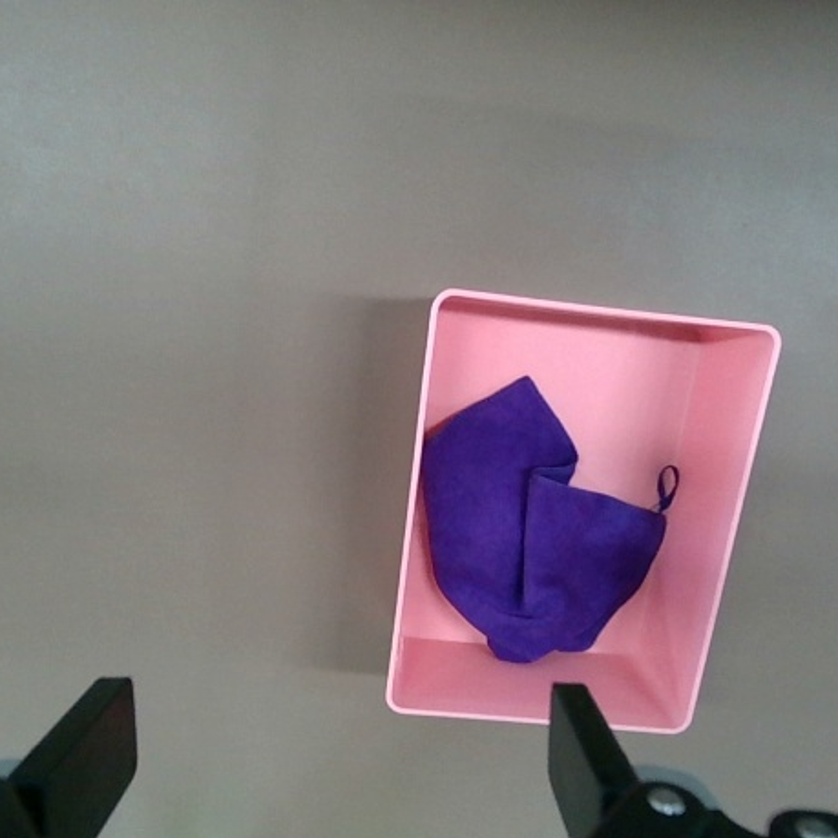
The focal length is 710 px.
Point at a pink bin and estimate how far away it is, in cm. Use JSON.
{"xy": [650, 391], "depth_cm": 58.4}
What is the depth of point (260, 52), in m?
0.517
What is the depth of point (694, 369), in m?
0.580
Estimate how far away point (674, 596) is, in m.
0.579
